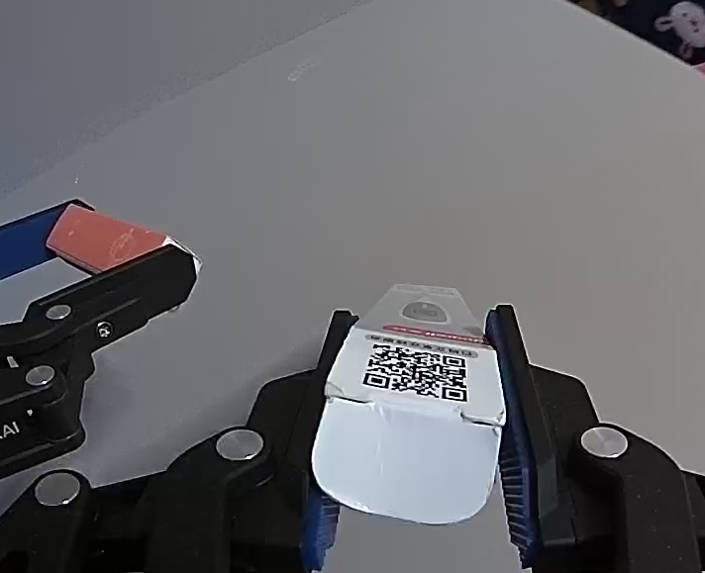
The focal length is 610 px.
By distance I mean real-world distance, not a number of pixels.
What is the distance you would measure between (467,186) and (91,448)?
9.88 inches

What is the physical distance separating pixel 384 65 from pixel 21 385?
0.37 m

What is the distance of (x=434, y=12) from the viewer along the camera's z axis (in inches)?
17.92

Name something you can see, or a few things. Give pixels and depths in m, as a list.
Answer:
- long white thermometer box (412,409): 0.086 m
- red box (100,233): 0.195 m

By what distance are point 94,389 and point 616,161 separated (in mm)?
316

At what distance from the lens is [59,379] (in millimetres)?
125

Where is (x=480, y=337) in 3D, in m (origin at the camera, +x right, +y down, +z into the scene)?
(0.022, 0.009, 0.103)

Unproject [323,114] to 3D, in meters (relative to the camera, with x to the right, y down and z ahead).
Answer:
(-0.021, -0.118, 0.410)

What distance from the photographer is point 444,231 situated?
0.32 meters

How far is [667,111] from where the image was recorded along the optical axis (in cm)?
31.8

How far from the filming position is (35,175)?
0.47m

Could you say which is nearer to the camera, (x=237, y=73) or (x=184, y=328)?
(x=184, y=328)

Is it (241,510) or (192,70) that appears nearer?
(241,510)

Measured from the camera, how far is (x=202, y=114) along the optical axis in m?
0.46

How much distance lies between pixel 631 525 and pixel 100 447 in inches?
11.34

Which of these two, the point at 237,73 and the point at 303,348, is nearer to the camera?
the point at 303,348

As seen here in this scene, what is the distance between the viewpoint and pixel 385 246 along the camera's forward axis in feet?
1.05

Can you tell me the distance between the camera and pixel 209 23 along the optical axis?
451 millimetres
